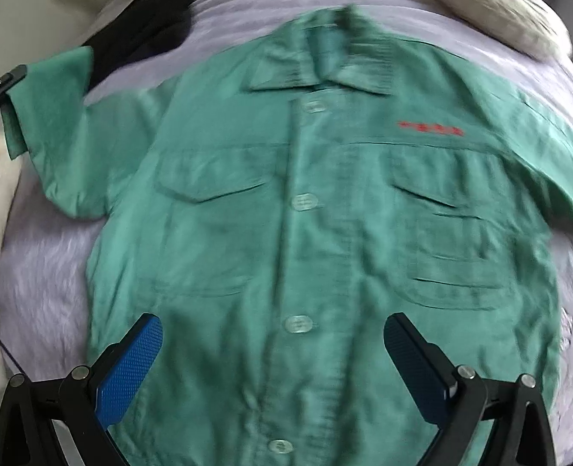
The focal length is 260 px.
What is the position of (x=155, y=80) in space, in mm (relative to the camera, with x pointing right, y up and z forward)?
(-189, 225, 306)

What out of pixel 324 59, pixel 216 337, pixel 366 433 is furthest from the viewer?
pixel 324 59

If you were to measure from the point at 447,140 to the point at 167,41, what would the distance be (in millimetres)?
426

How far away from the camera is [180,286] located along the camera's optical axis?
20.9cm

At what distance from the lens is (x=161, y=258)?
0.222 metres

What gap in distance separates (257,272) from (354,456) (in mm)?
166

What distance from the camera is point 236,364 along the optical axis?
17.8 centimetres

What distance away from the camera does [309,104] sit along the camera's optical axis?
259 millimetres

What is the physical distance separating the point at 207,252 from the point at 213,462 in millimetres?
187

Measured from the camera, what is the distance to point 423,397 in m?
0.070

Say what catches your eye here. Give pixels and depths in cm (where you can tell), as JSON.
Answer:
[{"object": "green shirt", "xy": [314, 249], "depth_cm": 21.2}, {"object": "bed", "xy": [48, 266]}]

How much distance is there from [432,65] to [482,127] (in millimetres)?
92

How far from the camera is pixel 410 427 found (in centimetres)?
13.7

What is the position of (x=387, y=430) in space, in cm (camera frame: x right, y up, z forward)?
(7.4, -13.9, 14.0)

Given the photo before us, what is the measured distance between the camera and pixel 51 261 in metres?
0.268

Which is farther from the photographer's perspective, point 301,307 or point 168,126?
point 168,126

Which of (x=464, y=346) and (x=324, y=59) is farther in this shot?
(x=324, y=59)

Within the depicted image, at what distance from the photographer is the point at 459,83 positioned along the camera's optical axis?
22.2cm
